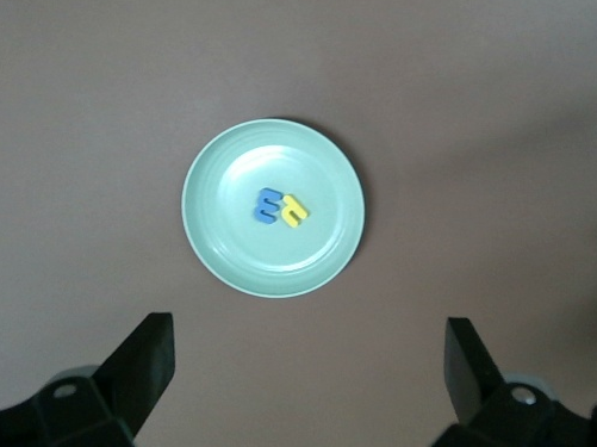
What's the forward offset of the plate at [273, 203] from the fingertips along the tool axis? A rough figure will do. Depth-wise, along the approach, the plate at [273, 203] lies in front of the fingers by 14 inches.
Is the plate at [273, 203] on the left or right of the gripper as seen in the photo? From the hand's current position, the plate at [273, 203] is to the left.
